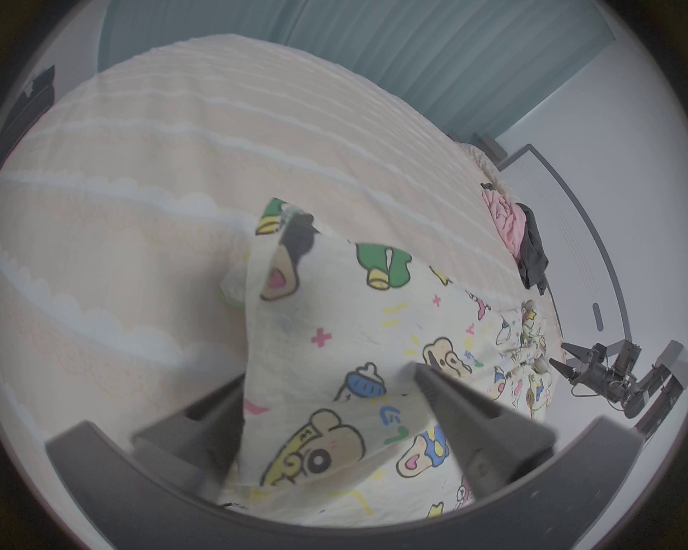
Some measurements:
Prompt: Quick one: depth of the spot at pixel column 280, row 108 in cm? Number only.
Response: 16.9

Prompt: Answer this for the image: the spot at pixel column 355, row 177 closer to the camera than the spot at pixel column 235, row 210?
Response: no

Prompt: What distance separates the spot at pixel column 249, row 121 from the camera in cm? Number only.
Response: 13.6

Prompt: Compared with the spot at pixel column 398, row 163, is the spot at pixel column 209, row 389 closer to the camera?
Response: yes

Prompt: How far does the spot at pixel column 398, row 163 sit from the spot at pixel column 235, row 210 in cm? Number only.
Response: 23.7

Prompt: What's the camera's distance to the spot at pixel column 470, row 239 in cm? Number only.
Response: 26.2

